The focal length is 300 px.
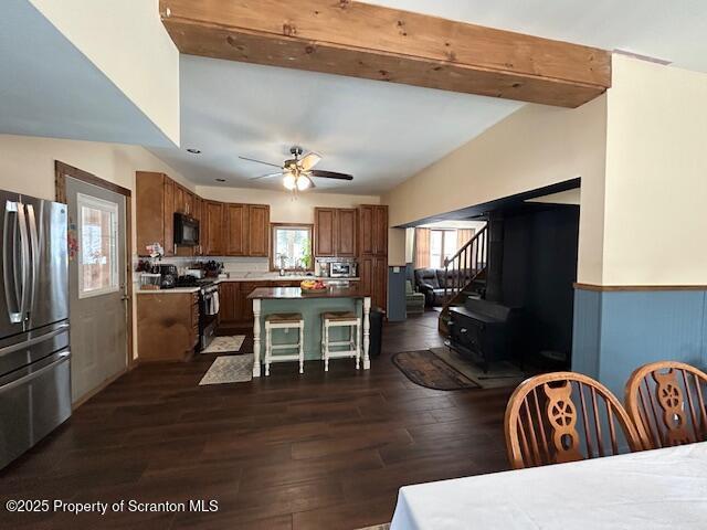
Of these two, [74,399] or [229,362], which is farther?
[229,362]

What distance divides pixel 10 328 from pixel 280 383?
2.16 metres

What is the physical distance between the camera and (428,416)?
264 centimetres

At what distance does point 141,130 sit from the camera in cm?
165

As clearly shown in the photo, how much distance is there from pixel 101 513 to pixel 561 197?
4.82 meters

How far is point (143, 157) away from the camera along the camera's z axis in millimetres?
3887

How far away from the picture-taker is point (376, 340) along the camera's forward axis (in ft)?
13.6

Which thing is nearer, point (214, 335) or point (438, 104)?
point (438, 104)

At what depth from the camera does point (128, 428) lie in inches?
94.3

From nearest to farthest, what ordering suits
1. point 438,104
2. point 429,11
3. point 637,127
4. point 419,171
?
point 429,11, point 637,127, point 438,104, point 419,171

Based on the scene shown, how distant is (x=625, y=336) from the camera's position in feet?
6.74

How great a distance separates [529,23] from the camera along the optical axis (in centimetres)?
175

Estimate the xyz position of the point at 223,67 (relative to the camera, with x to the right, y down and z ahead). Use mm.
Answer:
(-947, -1439, 2154)

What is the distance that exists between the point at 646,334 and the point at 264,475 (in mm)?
2798

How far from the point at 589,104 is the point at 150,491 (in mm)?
3818

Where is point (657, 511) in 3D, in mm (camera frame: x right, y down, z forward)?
(825, 669, 800)

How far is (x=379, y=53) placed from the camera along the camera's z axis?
1.63 meters

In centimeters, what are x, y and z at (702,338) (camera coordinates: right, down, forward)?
(257, 54, 217)

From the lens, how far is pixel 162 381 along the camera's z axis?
129 inches

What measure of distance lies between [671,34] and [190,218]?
5443 millimetres

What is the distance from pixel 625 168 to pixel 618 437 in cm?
187

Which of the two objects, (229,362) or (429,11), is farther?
(229,362)

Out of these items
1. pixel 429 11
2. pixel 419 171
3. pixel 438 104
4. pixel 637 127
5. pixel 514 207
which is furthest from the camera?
pixel 419 171
